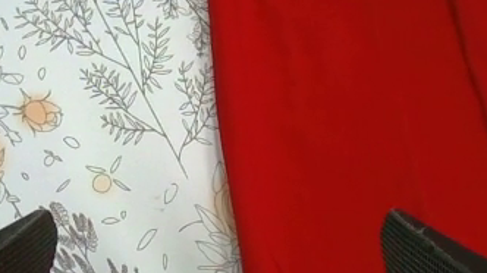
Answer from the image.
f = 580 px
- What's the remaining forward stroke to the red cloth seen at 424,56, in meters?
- That'd be 0.154 m.
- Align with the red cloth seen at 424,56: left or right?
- I'm going with right.
